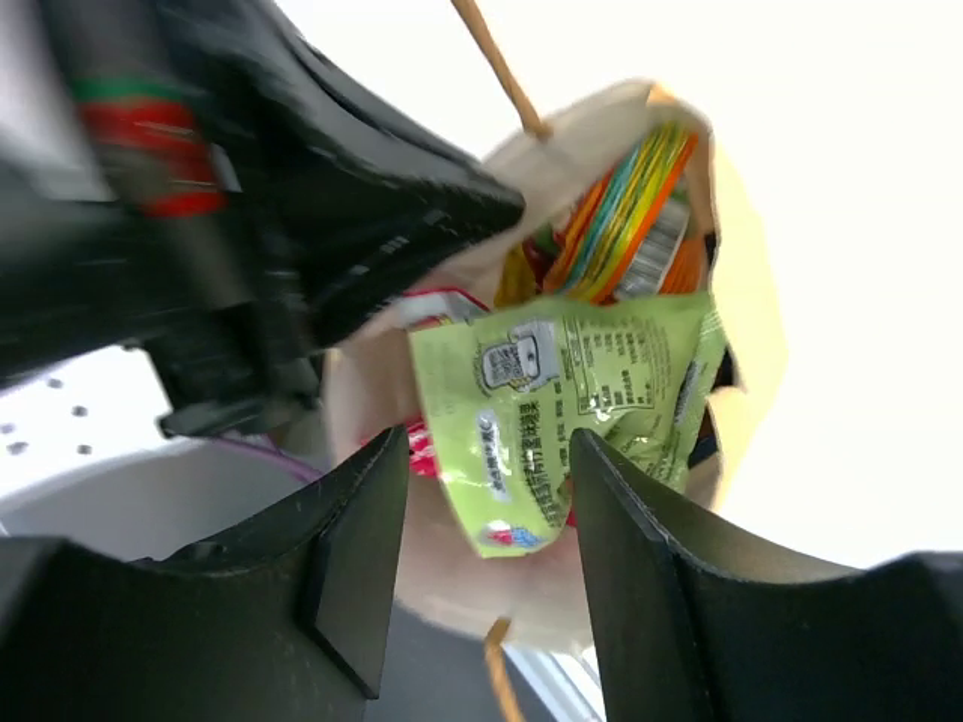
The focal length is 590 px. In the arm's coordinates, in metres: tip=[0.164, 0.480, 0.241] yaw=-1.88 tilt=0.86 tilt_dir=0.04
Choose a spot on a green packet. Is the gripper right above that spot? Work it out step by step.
Green packet: pixel (587, 384)
Spot straight below the gripper: (535, 418)
Offset right in the image ≈ 0.015 m
Offset up in the image ≈ 0.011 m
Image right, in the arm's axes = (cos(yaw), sin(yaw)) = (cos(-1.88), sin(-1.88)) = (-0.304, -0.953)
Image up, in the arm's axes = (-sin(yaw), cos(yaw)) = (0.953, -0.304)
Move = offset right * image right + offset up * image up = 0.015 * (-0.304, -0.953) + 0.011 * (0.953, -0.304) = (0.006, -0.018) m
New position = tip + move = (0.164, 0.480) + (0.006, -0.018) = (0.170, 0.462) m
Distance to move = sqrt(0.006^2 + (-0.018)^2) = 0.019 m
Lined up (within 0.02 m)? 0.019 < 0.02, so yes
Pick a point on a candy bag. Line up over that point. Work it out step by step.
Candy bag: pixel (625, 218)
Spot straight below the gripper: (535, 418)
Offset right in the image ≈ 0.023 m
Offset up in the image ≈ 0.063 m
Image right, in the arm's axes = (cos(yaw), sin(yaw)) = (cos(-1.88), sin(-1.88)) = (-0.304, -0.953)
Image up, in the arm's axes = (-sin(yaw), cos(yaw)) = (0.953, -0.304)
Move = offset right * image right + offset up * image up = 0.023 * (-0.304, -0.953) + 0.063 * (0.953, -0.304) = (0.053, -0.041) m
New position = tip + move = (0.164, 0.480) + (0.053, -0.041) = (0.217, 0.439) m
Distance to move = sqrt(0.053^2 + (-0.041)^2) = 0.067 m
Lined up already (within 0.02 m)? 0.067 >= 0.02, so no
